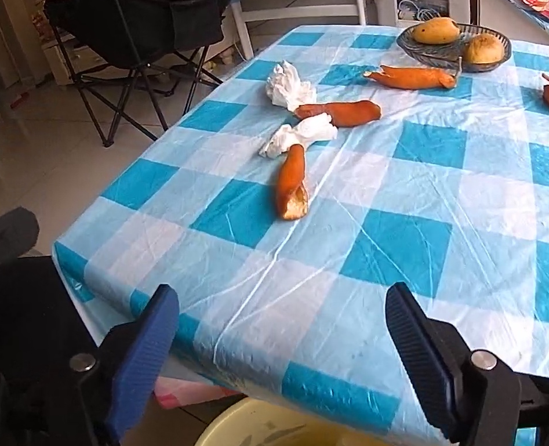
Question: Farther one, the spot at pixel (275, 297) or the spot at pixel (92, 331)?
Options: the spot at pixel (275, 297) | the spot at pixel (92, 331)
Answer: the spot at pixel (92, 331)

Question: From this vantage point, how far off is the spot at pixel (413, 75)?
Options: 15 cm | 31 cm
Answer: 31 cm

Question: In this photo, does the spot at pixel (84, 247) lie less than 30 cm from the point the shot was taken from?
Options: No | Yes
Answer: Yes

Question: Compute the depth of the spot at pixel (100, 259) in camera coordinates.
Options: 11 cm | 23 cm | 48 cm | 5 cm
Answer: 23 cm

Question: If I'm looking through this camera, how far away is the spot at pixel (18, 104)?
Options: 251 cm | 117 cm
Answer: 251 cm

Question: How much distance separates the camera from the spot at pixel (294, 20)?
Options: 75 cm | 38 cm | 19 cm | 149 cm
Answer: 149 cm

